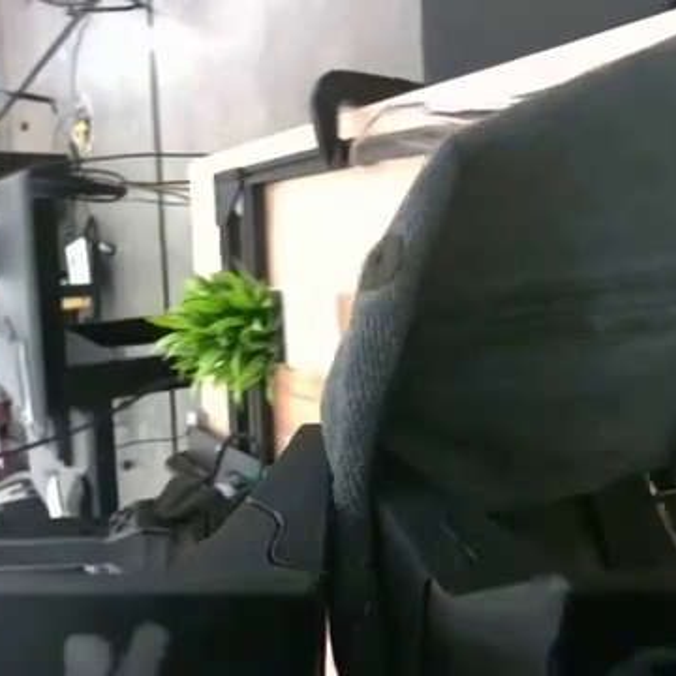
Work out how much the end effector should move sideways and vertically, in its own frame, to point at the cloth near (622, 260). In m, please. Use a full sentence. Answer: The alignment correction needed for the cloth near (622, 260) in the end effector's frame is 0.06 m to the right and 0.03 m up.
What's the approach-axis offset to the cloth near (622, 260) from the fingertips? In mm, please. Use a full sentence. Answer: Counting only the direction the gripper points, the cloth near (622, 260) is ahead of the jaw tips by 17 mm.
